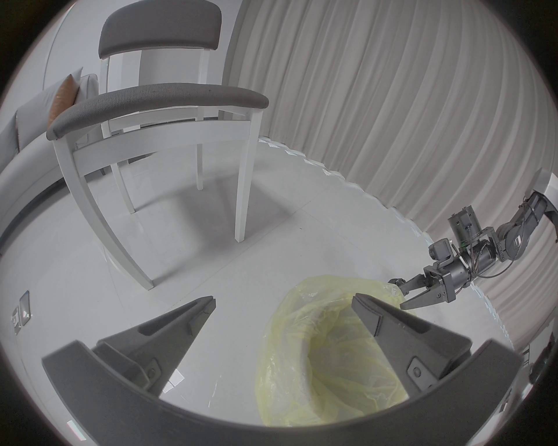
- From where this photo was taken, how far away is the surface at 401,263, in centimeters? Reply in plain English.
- Its depth is about 66.7 cm.
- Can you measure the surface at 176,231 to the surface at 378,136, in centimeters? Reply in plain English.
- Estimated: 138.6 cm.
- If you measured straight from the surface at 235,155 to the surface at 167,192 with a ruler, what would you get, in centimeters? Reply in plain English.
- Close to 61.9 cm.
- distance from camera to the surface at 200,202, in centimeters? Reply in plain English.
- 62.8 cm or so.
